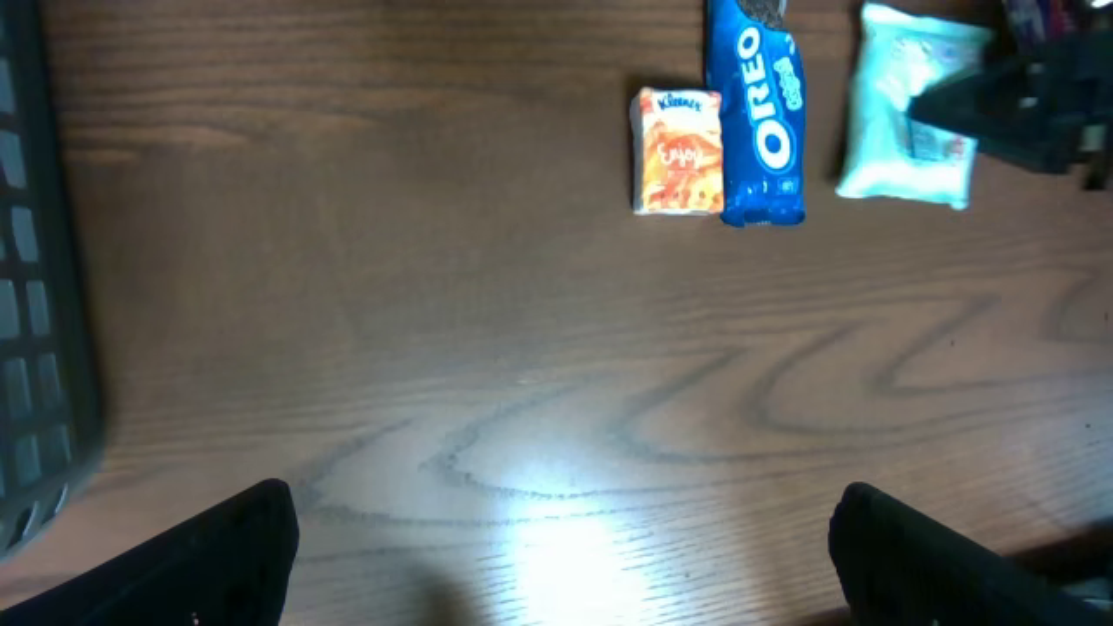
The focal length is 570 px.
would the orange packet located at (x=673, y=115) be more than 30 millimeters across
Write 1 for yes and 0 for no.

1

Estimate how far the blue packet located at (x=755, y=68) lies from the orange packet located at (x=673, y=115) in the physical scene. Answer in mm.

That's roughly 58 millimeters.

